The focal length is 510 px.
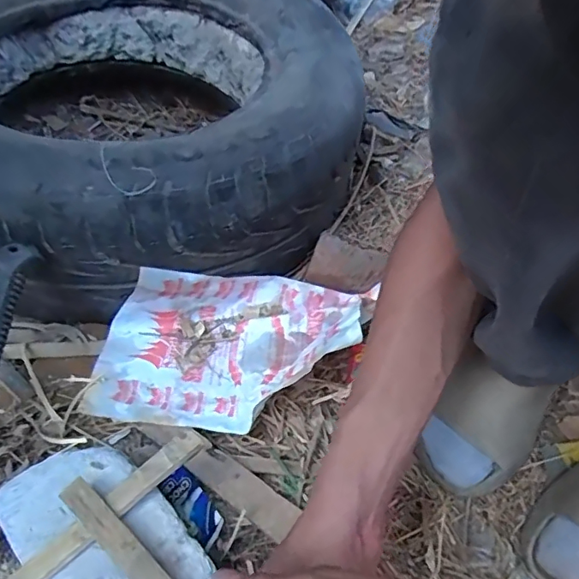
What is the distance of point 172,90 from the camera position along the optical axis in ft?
3.147

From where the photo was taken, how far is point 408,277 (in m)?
0.365

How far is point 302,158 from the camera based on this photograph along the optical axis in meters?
0.527

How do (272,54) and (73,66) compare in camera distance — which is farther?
(73,66)

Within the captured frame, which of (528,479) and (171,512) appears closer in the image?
(171,512)

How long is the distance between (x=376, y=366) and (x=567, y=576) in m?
0.260

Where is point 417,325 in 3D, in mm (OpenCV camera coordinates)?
(88, 26, 353)

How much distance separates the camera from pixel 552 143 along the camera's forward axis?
0.123m

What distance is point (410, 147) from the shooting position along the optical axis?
84.8 centimetres

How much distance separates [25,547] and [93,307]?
24.4cm

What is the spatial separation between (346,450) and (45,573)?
0.223 metres

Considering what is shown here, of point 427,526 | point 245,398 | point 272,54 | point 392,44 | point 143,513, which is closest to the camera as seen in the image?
point 143,513

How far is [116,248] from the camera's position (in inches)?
18.71

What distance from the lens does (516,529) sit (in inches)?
17.60

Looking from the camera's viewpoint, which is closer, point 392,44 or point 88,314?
point 88,314

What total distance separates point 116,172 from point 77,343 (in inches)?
7.47

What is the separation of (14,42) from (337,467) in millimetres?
733

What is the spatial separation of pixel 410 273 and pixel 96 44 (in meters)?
0.676

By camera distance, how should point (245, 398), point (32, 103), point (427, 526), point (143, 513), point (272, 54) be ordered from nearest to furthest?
point (143, 513)
point (427, 526)
point (245, 398)
point (272, 54)
point (32, 103)

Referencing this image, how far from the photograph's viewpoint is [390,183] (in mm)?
776

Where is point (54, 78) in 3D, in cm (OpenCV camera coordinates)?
(-35.8, -31.8, 80.8)

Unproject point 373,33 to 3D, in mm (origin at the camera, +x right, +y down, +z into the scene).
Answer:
(179, -543, 1151)

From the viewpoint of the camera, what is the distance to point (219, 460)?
45.9 cm
